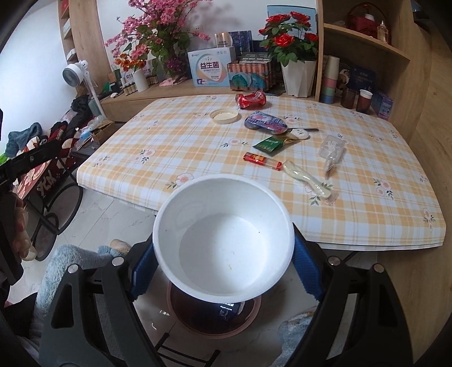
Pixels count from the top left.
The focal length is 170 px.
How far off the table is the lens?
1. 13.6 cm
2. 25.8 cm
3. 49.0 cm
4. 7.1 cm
2
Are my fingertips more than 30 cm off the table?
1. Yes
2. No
2
